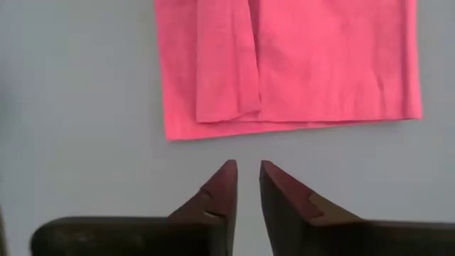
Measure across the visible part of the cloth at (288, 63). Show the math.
True span ≈ 22.1 cm
Edge pixels: (161, 70), (416, 57)
Span in the image = sqrt((416 - 161)^2 + (70 - 57)^2) = 255 px
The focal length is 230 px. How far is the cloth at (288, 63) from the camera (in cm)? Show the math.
Distance = focal length * true span / span in the image = 230 * 22.1 / 255 = 19.9 cm
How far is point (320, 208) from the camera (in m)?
0.06
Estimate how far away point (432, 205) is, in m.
0.20
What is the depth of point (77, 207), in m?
0.21
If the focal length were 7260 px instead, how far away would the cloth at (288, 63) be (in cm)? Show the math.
Distance = focal length * true span / span in the image = 7260 * 22.1 / 255 = 629.2 cm
